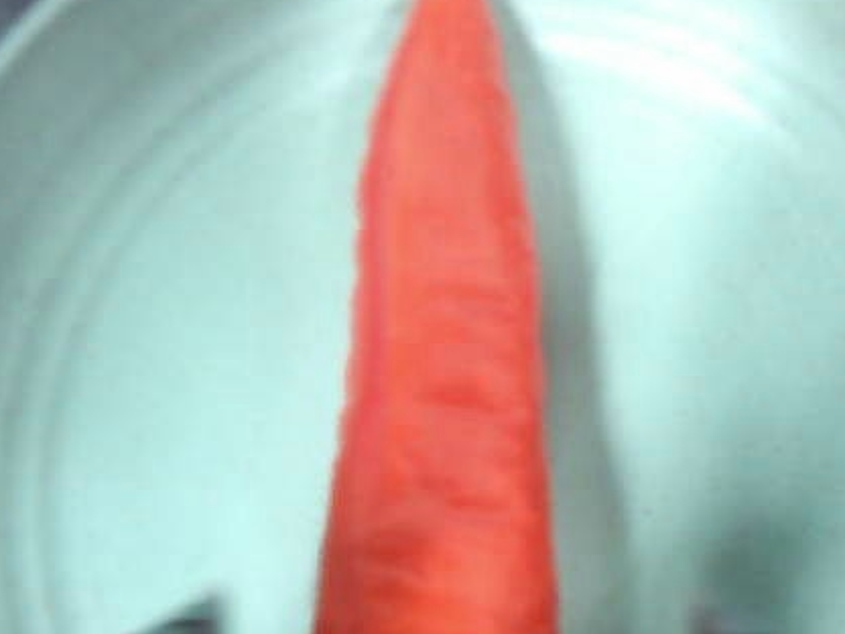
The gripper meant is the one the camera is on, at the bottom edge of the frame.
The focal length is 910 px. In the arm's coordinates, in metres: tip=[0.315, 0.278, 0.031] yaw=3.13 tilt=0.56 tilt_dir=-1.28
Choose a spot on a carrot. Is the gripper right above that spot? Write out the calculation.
Carrot: pixel (445, 523)
Where the gripper would land: (460, 615)
Gap right in the image ≈ 0.001 m
Gap up in the image ≈ 0.012 m
Image right, in the arm's axes = (cos(yaw), sin(yaw)) = (cos(3.13), sin(3.13)) = (-1.000, 0.012)
Image up, in the arm's axes = (-sin(yaw), cos(yaw)) = (-0.012, -1.000)
Move = gap right * image right + gap up * image up = 0.001 * (-1.000, 0.012) + 0.012 * (-0.012, -1.000) = (-0.001, -0.012) m
Goal = tip + move = (0.315, 0.278) + (-0.001, -0.012) = (0.314, 0.266) m
Distance to move = sqrt((-0.001)^2 + (-0.012)^2) = 0.012 m
Lined up (within 0.02 m)? 0.012 < 0.02, so yes
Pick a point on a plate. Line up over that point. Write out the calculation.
Plate: pixel (813, 259)
Where the gripper would land: (460, 615)
Gap right in the image ≈ 0.054 m
Gap up in the image ≈ 0.056 m
Image right, in the arm's axes = (cos(yaw), sin(yaw)) = (cos(3.13), sin(3.13)) = (-1.000, 0.012)
Image up, in the arm's axes = (-sin(yaw), cos(yaw)) = (-0.012, -1.000)
Move = gap right * image right + gap up * image up = 0.054 * (-1.000, 0.012) + 0.056 * (-0.012, -1.000) = (-0.055, -0.055) m
Goal = tip + move = (0.315, 0.278) + (-0.055, -0.055) = (0.260, 0.223) m
Distance to move = sqrt((-0.055)^2 + (-0.055)^2) = 0.078 m
Lined up before moving (within 0.02 m)? 0.078 >= 0.02, so no
